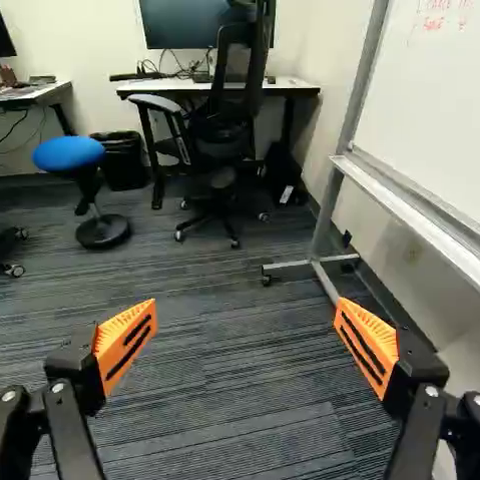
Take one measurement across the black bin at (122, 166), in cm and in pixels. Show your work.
True span ≈ 45.2 cm
Endpoints: (115, 132), (127, 189)
Span in pixels = √((127 − 115)² + (189 − 132)²) = 58 px
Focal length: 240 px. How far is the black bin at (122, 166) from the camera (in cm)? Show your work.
Depth = focal length × true span / span in pixels = 240 × 45.2 / 58 = 187.0 cm
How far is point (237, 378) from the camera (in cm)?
92.3
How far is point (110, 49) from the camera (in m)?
1.595
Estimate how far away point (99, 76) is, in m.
1.680
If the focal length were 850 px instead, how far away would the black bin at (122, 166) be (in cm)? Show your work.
Depth = focal length × true span / span in pixels = 850 × 45.2 / 58 = 662.4 cm
